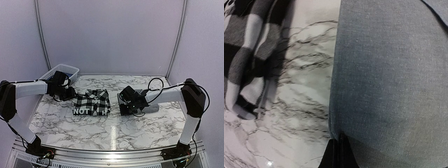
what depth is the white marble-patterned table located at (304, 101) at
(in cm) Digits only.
11.7
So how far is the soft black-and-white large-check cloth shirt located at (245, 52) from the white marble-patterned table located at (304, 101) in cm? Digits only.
7.7
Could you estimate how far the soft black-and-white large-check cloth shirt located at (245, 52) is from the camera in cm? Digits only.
9.0
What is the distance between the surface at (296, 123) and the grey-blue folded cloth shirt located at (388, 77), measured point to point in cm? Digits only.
10.4
